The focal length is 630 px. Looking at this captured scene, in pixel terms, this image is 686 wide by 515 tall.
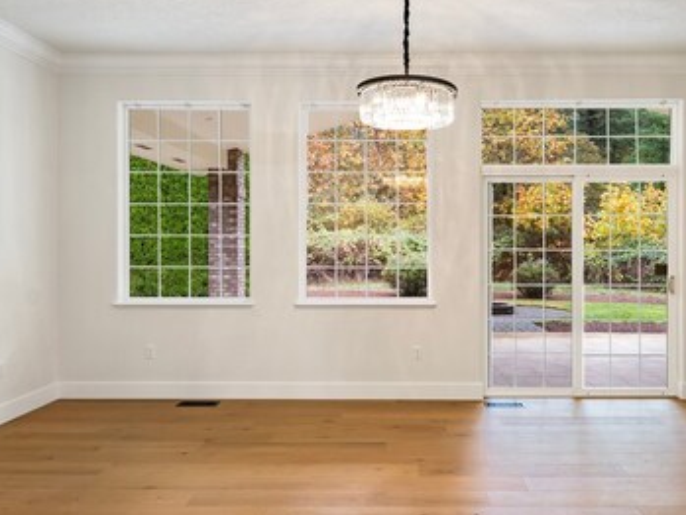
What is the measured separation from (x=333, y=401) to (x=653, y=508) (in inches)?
112

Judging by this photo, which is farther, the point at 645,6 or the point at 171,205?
the point at 171,205

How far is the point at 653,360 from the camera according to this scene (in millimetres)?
5280

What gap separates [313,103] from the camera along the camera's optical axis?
5.51 metres

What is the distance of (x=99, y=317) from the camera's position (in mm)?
5668

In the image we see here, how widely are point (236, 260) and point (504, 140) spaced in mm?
2586

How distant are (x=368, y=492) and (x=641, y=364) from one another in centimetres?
316

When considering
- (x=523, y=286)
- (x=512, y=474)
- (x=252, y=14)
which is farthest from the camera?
(x=523, y=286)

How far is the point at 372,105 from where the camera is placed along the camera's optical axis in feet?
11.6

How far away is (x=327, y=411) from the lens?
506cm

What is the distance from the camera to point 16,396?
17.0ft

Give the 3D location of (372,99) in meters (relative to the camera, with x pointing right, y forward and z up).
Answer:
(0.18, 3.53, 0.89)

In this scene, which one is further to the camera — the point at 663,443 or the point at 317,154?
the point at 317,154

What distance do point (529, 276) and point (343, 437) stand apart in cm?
219

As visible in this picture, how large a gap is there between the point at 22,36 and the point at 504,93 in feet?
12.6

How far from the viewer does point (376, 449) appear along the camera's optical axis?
13.4ft

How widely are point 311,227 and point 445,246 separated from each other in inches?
47.0

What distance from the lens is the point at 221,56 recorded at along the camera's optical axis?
5.45 meters

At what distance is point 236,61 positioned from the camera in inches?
216

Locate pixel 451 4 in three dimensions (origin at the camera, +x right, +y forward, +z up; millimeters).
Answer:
(730, 4115, 1686)

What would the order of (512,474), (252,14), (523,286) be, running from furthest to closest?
1. (523,286)
2. (252,14)
3. (512,474)

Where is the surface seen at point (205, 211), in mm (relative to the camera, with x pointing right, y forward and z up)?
(-1198, 5747, 414)
